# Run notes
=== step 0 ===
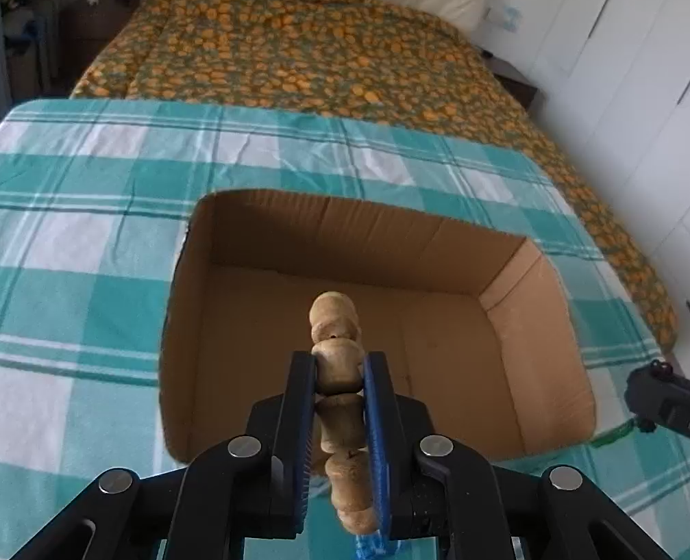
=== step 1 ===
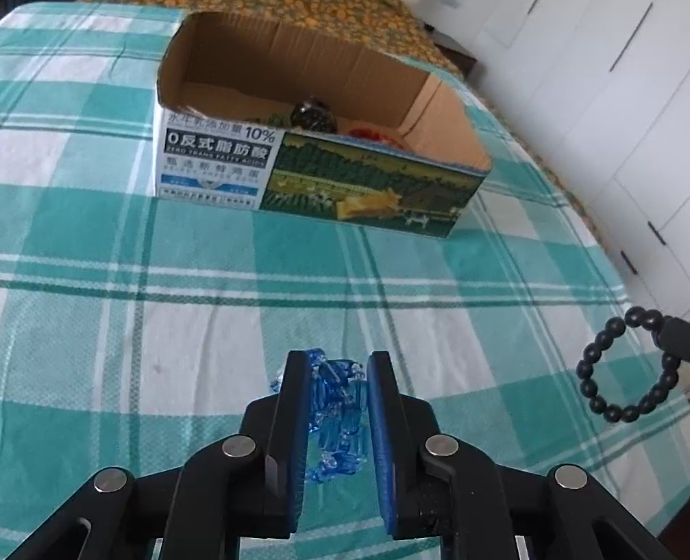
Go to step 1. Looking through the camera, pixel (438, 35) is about 2.42 m away.
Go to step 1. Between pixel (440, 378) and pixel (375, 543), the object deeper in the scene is pixel (440, 378).
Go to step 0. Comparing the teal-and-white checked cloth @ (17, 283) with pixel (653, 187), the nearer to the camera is the teal-and-white checked cloth @ (17, 283).
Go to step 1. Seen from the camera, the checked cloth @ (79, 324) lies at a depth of 0.22 m.
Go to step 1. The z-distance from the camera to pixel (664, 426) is 0.35 m.
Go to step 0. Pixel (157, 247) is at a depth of 0.36 m.
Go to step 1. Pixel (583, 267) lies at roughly 0.48 m from the camera.
